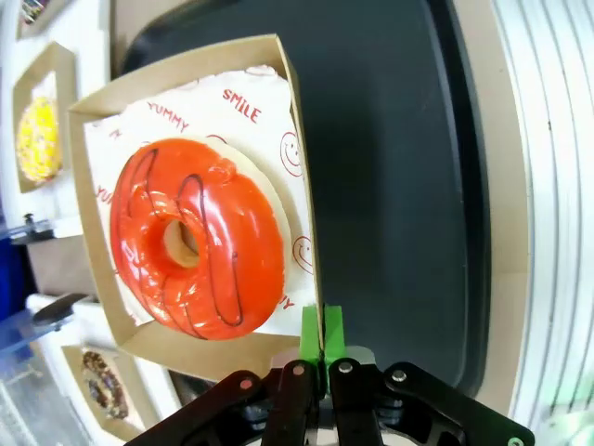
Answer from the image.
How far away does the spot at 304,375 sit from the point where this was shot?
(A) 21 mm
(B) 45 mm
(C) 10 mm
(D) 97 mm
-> D
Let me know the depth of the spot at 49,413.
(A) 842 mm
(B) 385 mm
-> B
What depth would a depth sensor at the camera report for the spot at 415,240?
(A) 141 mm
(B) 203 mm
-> B
